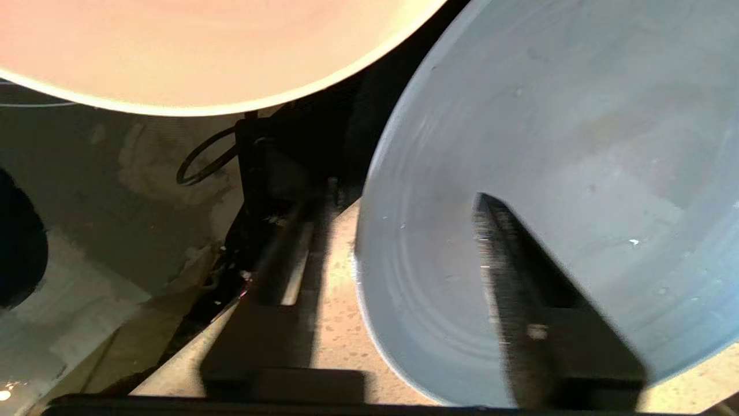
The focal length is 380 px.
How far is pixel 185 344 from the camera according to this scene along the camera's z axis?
0.513ft

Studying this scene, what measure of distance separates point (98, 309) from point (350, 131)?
0.119 m

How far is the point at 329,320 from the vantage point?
0.163 m

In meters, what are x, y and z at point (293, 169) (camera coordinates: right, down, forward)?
(-0.026, -0.015, 0.130)

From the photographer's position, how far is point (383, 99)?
126 mm

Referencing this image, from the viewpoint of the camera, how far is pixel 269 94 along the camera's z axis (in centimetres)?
7.6

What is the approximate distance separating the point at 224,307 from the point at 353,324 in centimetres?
5.5

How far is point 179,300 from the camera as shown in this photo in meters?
0.148

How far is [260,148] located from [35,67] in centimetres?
6.4

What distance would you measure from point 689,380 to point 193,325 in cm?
28.2

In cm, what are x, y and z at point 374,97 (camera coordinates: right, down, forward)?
(0.2, -3.8, 12.4)

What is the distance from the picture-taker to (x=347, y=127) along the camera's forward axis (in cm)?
12.7

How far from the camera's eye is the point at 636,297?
0.190m

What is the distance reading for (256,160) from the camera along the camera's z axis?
4.94 inches

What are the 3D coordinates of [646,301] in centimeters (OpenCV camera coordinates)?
(14.1, 4.5, 18.9)

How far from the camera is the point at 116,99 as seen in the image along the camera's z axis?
2.60 inches
